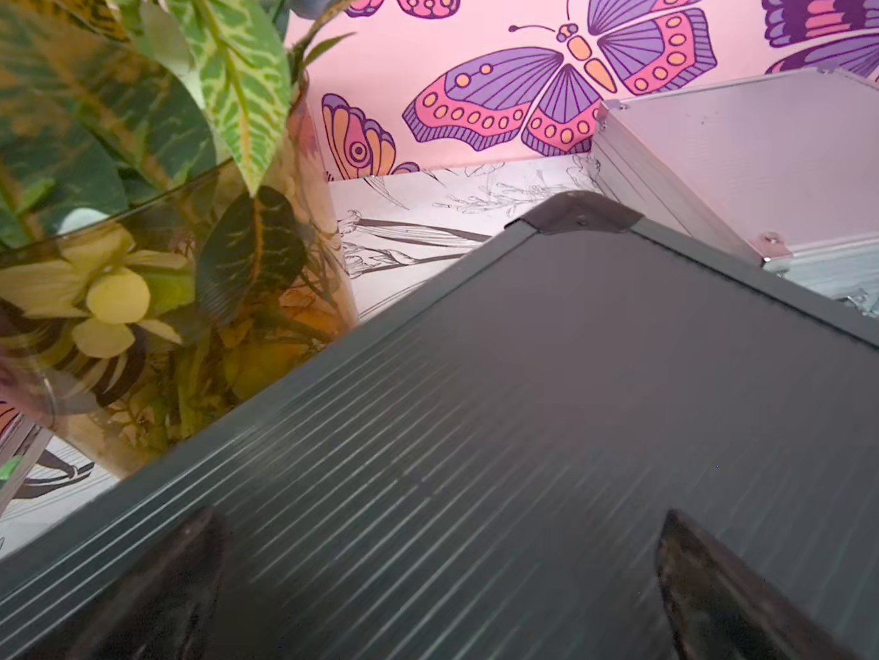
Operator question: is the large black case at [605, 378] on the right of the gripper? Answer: yes
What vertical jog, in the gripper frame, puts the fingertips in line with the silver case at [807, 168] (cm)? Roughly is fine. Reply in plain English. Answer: The up/down move of the end effector in its own frame that lines it up with the silver case at [807, 168] is 3 cm up.
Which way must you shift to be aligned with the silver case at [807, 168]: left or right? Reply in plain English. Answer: To reach the silver case at [807, 168], the hand has to go right.
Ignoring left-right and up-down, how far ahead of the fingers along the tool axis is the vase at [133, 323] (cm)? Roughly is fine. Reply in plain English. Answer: The forward distance from the fingertips along the gripper's axis to the vase at [133, 323] is 5 cm.
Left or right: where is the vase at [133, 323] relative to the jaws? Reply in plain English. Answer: In the photo, the vase at [133, 323] is found to the left of the gripper.
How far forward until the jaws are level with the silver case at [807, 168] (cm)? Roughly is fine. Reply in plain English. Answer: The forward distance from the fingertips along the gripper's axis to the silver case at [807, 168] is 21 cm.
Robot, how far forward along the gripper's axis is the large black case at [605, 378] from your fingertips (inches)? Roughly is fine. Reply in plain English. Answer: Along the tool axis, the large black case at [605, 378] sits beyond the tool tip by 2 in.
